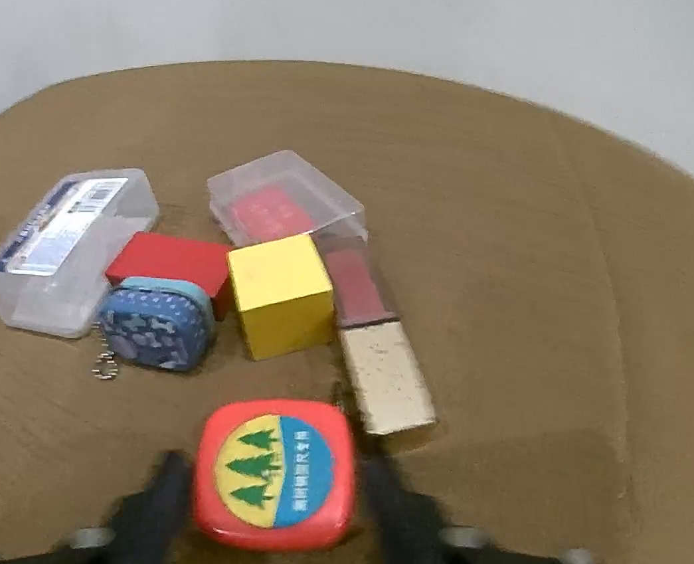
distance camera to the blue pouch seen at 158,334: 12.4 cm
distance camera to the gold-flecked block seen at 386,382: 11.9 cm
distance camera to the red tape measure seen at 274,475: 10.1 cm
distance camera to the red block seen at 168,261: 15.5 cm
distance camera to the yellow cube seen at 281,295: 12.5 cm
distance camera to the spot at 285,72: 35.5 cm
